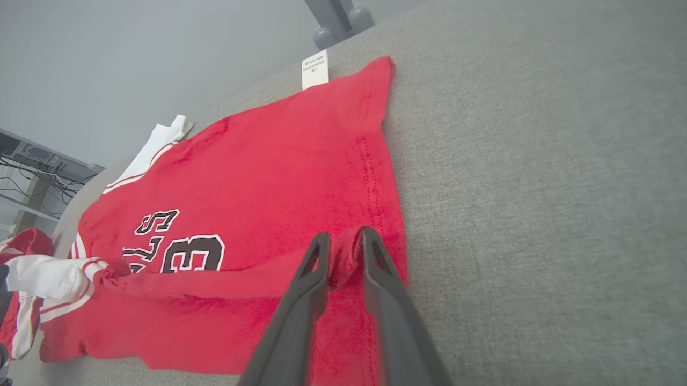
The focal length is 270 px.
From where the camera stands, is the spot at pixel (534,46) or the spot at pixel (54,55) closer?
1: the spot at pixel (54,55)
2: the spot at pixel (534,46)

2

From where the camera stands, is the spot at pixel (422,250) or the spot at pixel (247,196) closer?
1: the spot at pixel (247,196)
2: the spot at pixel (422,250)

2

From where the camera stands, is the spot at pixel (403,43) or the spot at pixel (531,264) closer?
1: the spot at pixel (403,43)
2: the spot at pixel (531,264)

2

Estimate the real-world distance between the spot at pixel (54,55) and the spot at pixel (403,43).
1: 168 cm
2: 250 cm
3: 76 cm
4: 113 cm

3

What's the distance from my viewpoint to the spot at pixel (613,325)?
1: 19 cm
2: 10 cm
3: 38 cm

2

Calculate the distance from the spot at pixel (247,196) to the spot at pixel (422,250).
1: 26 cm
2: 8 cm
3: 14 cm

3

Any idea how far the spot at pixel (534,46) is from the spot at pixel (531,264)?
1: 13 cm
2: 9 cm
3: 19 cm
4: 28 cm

1

